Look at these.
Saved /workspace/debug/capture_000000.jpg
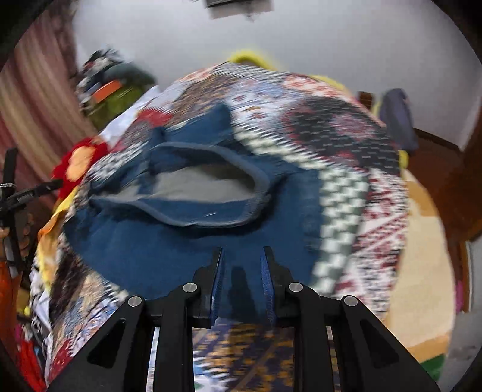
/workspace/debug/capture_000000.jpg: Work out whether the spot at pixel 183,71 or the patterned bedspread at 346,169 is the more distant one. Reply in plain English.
The spot at pixel 183,71 is the farther one.

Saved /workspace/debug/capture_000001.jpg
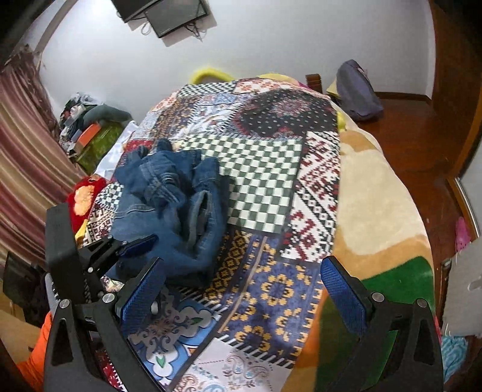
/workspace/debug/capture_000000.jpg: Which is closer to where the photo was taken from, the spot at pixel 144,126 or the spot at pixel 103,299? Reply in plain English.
The closer one is the spot at pixel 103,299.

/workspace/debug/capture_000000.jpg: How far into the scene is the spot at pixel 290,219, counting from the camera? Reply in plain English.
I'd estimate 218 mm.

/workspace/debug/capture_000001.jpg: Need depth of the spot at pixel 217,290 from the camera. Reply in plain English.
It's 227 mm away.

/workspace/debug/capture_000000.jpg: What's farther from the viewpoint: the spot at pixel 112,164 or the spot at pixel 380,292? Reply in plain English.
Looks like the spot at pixel 112,164.

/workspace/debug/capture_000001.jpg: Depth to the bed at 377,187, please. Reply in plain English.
Approximately 220 mm.

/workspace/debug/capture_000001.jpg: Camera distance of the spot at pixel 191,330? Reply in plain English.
It's about 183 mm away.

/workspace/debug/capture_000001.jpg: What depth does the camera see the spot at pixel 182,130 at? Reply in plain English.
Estimated at 474 mm.

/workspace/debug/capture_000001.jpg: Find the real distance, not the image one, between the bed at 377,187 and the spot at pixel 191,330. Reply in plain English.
Close to 320 mm.

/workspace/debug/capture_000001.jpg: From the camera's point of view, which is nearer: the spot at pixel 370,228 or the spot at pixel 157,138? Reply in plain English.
The spot at pixel 370,228 is closer.

